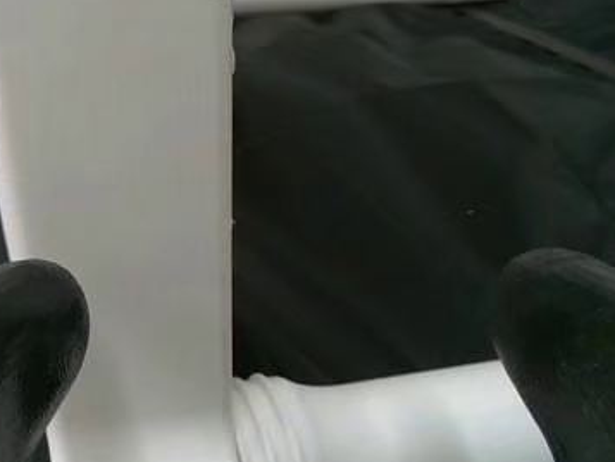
Along the optical axis, pixel (x=436, y=445) lies beyond pixel (x=62, y=297) by six centimetres.
Seen from the camera, pixel (x=128, y=421) lies at a depth of fourteen centimetres.
Along the camera's viewing axis, pixel (x=522, y=131) is forty-one centimetres out.
Pixel (x=548, y=424) sits nine centimetres from the camera.
